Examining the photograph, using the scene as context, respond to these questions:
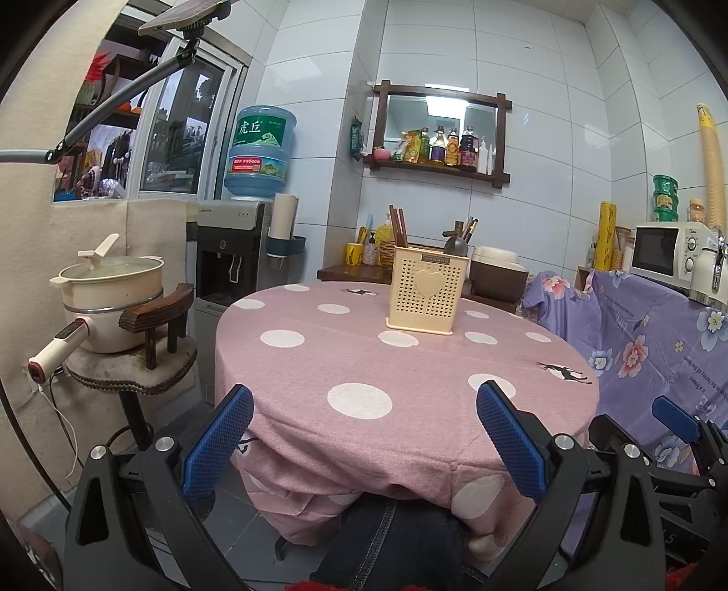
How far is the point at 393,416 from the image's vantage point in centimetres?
27.1

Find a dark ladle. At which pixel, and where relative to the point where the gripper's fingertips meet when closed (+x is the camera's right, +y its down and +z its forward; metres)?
[456,246], offset (0.182, -0.151, 0.393)

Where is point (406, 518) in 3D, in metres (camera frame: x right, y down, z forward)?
(0.044, 0.221, 0.225)

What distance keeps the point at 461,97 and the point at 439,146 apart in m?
0.37

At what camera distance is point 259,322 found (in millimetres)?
476

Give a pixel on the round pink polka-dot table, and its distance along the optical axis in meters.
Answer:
(364,364), 0.380 meters

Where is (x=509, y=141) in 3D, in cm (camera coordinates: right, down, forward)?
(78.8, -88.7, 117.5)

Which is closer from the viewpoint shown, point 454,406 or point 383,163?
point 454,406

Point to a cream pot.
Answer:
(112, 300)

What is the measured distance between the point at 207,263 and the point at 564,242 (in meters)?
1.76

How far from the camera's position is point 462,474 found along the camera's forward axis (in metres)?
0.21

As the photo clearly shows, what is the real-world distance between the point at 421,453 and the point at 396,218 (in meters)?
0.45

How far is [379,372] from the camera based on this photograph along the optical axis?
1.189 ft

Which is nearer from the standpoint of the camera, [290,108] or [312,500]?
[312,500]

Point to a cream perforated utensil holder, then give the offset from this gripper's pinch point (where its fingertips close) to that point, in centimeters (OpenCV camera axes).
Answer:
(428, 290), offset (11.9, -6.2, 38.1)

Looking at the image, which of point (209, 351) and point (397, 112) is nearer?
point (209, 351)

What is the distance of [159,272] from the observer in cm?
50.2

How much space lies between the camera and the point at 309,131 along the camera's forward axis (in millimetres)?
1056

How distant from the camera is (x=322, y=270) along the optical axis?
3.686 ft

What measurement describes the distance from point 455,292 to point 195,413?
132.9cm

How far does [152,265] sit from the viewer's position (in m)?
0.53

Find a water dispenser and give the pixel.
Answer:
(232, 255)
